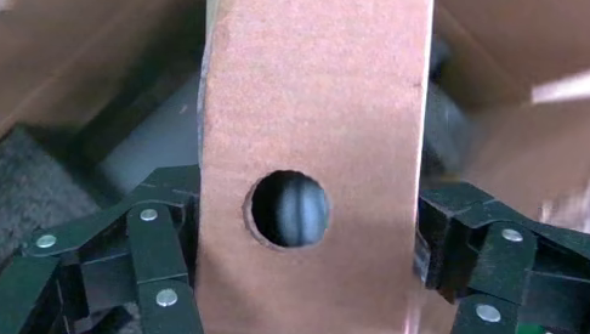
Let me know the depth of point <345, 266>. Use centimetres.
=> around 12.5 cm
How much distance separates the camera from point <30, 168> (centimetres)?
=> around 34.0 cm
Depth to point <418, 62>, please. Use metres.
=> around 0.122 m
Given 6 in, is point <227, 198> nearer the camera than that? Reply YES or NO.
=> YES
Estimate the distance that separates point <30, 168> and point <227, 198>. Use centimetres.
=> around 26.9 cm
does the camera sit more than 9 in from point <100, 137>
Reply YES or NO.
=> YES
